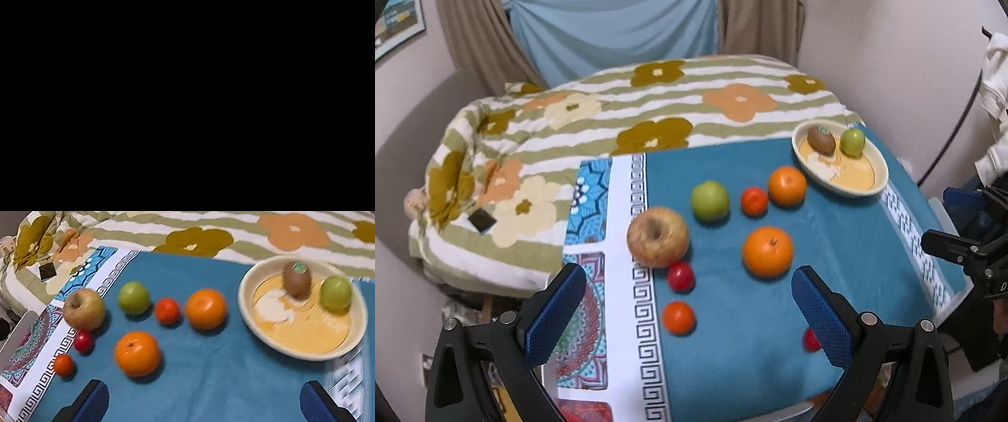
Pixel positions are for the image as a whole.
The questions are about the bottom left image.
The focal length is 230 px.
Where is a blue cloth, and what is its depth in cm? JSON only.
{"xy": [221, 400], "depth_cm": 26.7}
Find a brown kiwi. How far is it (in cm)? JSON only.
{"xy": [296, 281], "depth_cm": 32.8}
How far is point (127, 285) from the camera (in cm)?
34.0
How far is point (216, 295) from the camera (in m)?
0.32
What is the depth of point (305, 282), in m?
0.33
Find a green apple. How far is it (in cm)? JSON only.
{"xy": [134, 297], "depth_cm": 33.3}
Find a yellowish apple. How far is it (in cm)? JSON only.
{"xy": [85, 309], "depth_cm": 31.3}
